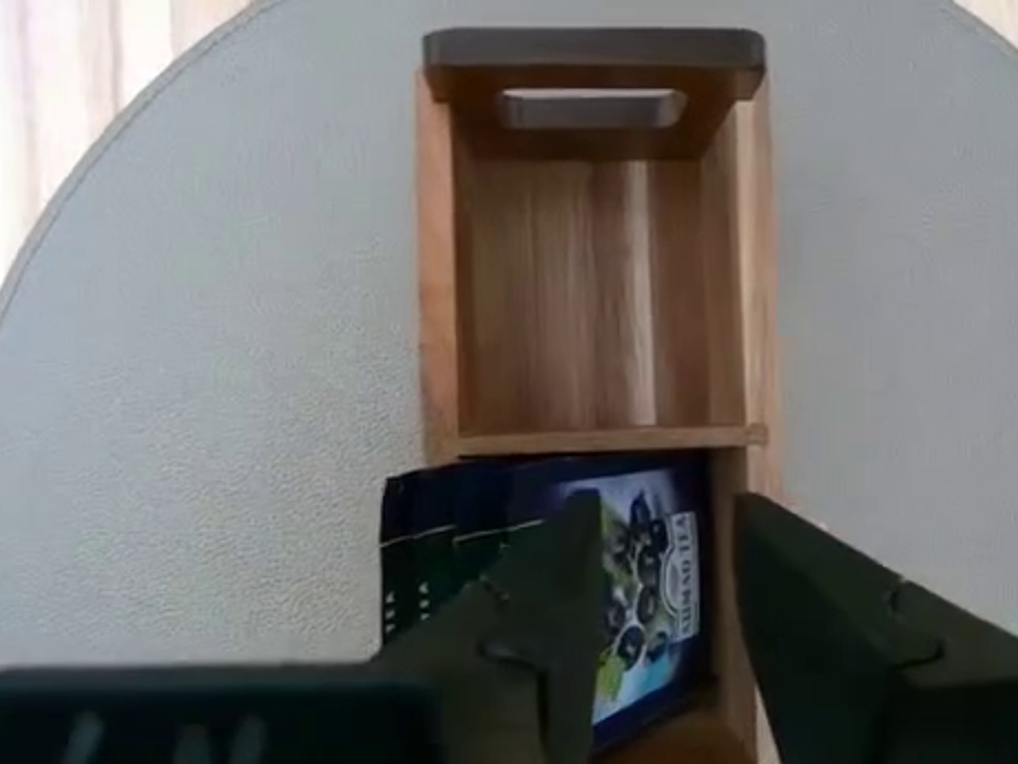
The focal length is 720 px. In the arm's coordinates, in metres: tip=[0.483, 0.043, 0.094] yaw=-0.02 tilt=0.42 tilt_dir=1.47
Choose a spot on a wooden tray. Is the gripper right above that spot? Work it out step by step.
Wooden tray: at (594, 244)
Going straight down, the gripper lands at: (641, 504)
Error right in the image ≈ -0.010 m
Error up in the image ≈ 0.070 m
Image right, in the arm's axes = (cos(yaw), sin(yaw)) = (cos(-0.02), sin(-0.02)) = (1.000, -0.020)
Image up, in the arm's axes = (-sin(yaw), cos(yaw)) = (0.020, 1.000)
Move = error right × image right + error up × image up = -0.010 × (1.000, -0.020) + 0.070 × (0.020, 1.000) = (-0.009, 0.070) m
New position = tip + move = (0.483, 0.043) + (-0.009, 0.070) = (0.474, 0.113) m
Distance to move = √((-0.009)² + 0.070²) = 0.071 m
Lined up (within 0.02 m)? 0.071 ≥ 0.02, so no
